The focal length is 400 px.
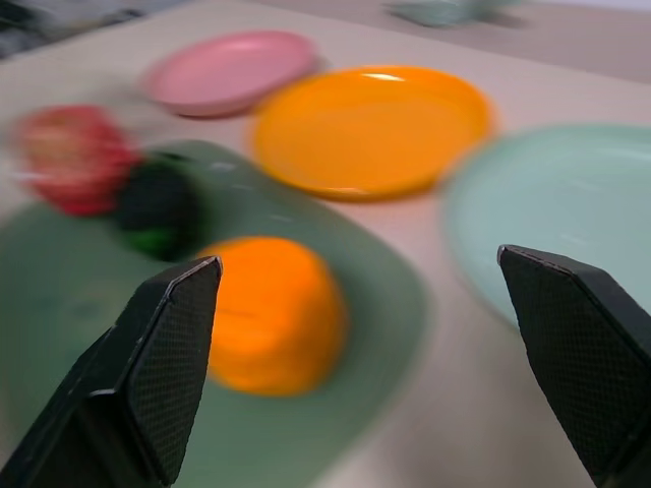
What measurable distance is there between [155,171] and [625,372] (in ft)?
0.773

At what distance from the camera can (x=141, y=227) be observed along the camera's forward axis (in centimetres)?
22.7

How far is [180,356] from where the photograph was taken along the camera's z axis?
0.072 metres

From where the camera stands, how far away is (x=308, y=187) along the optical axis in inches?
11.03

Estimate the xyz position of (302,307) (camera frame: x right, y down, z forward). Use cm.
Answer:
(-0.7, 2.5, 15.9)

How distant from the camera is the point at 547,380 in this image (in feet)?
0.263

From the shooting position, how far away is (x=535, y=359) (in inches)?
3.35

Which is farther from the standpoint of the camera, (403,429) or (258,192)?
(258,192)

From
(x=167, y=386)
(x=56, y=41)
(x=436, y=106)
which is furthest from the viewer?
(x=56, y=41)

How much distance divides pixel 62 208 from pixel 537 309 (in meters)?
0.304

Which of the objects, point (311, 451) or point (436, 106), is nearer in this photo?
point (311, 451)

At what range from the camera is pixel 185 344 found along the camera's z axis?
0.075 m

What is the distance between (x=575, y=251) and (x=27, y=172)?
1.104ft

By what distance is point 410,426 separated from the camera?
16.7 cm

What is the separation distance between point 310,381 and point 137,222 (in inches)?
5.23

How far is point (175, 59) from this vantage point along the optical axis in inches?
19.86

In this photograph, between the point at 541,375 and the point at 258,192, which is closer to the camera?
the point at 541,375

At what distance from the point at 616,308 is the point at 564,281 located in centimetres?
1.1

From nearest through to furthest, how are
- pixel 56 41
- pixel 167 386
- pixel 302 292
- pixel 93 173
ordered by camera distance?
pixel 167 386
pixel 302 292
pixel 93 173
pixel 56 41

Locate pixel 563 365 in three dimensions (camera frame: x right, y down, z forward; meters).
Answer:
(0.046, 0.023, 0.075)

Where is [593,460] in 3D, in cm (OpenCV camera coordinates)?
(4.6, 3.7, 6.7)

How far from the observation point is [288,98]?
15.13 inches

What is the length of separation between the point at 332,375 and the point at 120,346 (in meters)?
0.137
